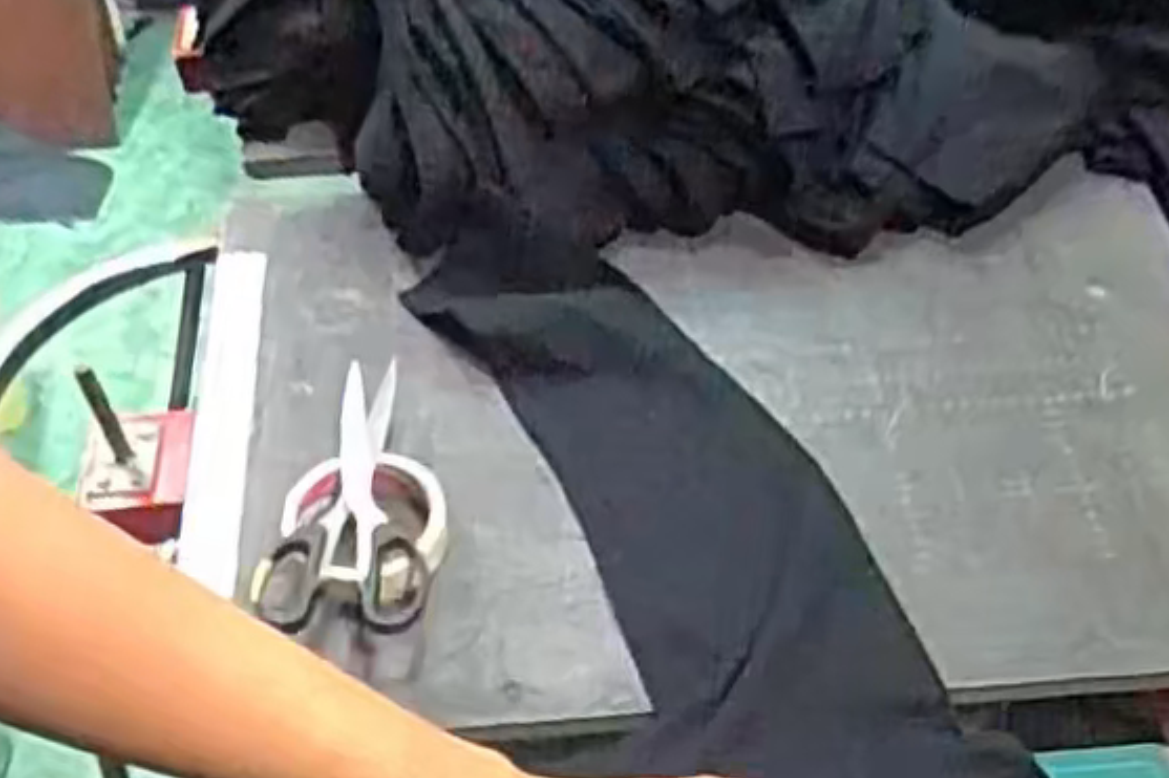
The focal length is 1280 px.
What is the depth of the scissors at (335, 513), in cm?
73.9
